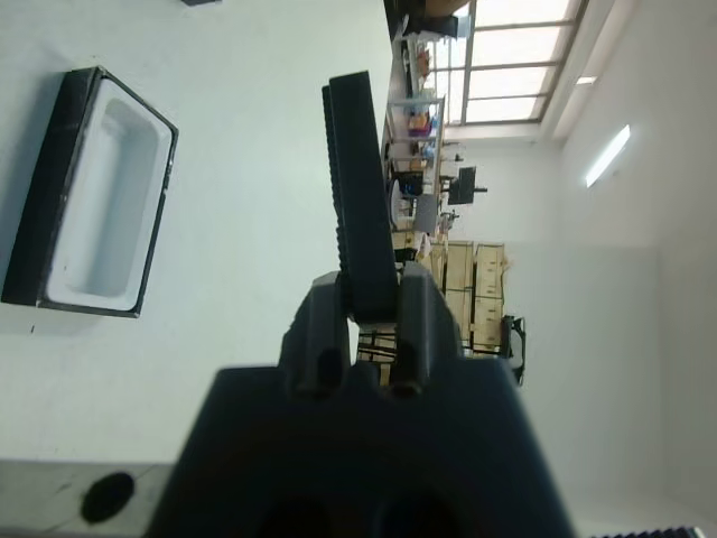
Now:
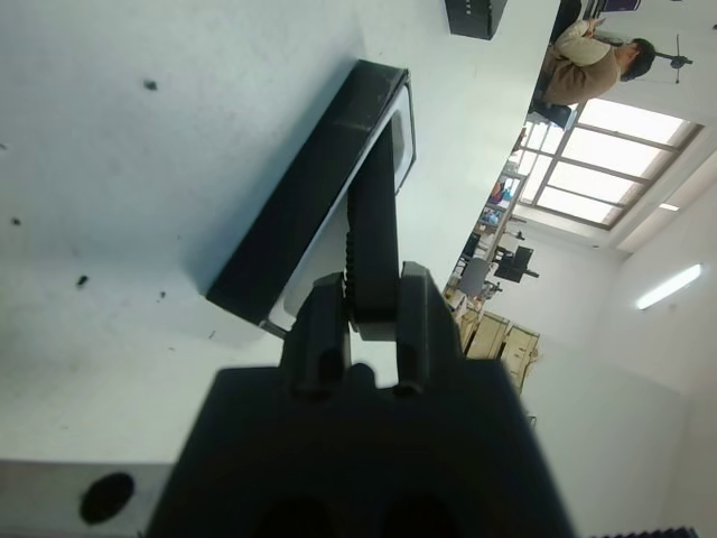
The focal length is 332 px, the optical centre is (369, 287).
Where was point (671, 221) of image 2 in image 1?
[592, 93]
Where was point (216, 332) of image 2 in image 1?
[35, 326]
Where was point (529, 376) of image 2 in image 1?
[506, 283]
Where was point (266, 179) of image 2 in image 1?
[11, 196]
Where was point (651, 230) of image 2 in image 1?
[577, 108]
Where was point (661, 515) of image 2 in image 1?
[661, 361]
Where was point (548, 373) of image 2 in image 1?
[524, 276]
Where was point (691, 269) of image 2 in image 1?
[622, 132]
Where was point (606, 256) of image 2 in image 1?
[545, 148]
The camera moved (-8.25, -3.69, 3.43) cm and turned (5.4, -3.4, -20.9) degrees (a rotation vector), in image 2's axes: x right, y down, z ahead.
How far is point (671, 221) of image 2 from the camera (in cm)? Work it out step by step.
In image 1: (592, 93)
Lens distortion: small
Without the rotation = (592, 93) rotated by (-5.4, 3.4, 20.9) degrees = (663, 219)
Disparity in x = 663 − 671 = -8 px, too small to triangulate
Estimated depth ≈ 400.3 cm
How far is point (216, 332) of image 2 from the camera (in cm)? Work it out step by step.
In image 1: (35, 326)
Lens distortion: too large to triangulate
Estimated depth ≈ 11.6 cm
